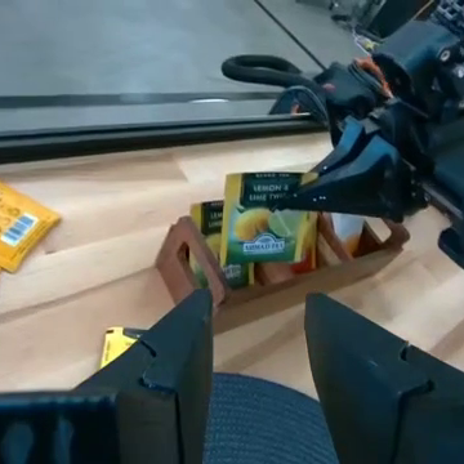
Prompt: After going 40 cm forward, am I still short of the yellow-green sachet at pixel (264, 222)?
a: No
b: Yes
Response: a

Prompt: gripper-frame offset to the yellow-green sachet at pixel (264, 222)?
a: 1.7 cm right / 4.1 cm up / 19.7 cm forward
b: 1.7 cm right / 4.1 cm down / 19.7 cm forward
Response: b

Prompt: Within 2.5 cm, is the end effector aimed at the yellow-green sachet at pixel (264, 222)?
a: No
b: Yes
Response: a

